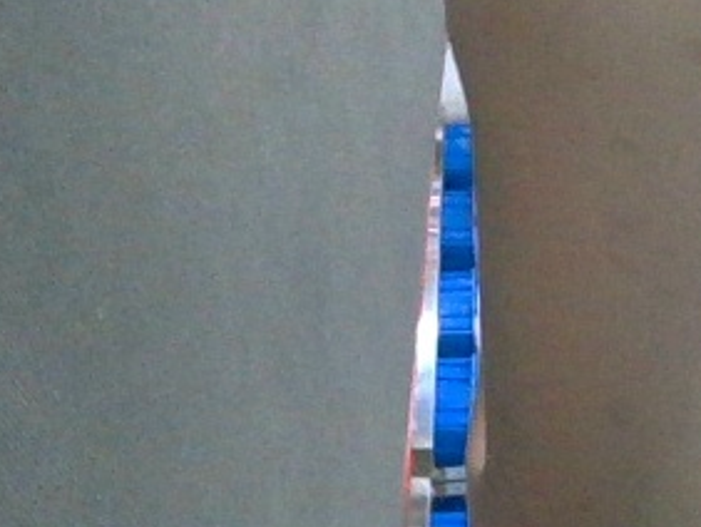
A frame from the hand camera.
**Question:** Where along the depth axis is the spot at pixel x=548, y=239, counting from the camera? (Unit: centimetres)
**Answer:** 6.1 cm

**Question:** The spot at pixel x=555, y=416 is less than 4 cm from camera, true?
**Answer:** no

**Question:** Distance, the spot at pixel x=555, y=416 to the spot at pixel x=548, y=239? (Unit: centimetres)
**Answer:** 1.1 cm

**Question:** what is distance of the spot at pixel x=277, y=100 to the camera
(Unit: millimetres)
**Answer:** 598 mm

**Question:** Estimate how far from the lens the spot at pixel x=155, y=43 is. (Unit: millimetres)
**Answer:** 429 mm

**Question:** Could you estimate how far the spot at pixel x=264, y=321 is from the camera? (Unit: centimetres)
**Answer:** 54.2 cm

